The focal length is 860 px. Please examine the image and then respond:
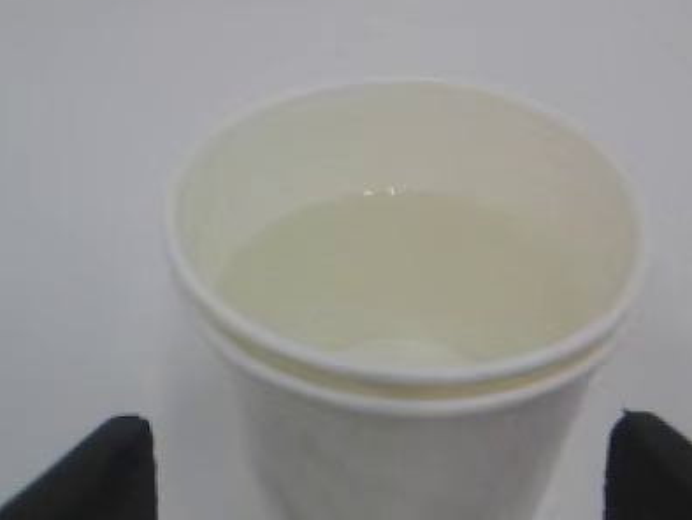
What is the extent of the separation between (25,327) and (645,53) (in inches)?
10.45

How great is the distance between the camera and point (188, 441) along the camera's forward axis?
0.684 feet

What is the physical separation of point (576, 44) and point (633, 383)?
0.192 metres

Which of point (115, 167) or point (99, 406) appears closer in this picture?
point (99, 406)

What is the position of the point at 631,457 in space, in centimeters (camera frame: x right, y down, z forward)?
(3.5, 2.4, 10.5)

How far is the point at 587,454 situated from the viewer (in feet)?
0.668

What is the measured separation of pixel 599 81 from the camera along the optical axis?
1.121ft

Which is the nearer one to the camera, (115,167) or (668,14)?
(115,167)

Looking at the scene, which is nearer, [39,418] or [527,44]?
[39,418]

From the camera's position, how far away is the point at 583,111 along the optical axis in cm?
32.4

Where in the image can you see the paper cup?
(401, 387)

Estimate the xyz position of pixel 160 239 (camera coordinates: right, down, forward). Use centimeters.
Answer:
(-5.7, -0.6, 26.9)

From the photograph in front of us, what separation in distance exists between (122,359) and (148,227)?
0.057 m

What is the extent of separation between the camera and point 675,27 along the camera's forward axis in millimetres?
377

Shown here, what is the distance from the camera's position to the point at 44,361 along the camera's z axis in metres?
0.230

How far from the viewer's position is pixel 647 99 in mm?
330

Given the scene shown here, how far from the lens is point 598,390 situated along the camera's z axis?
21.9 centimetres

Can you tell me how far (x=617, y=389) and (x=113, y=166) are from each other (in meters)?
0.182
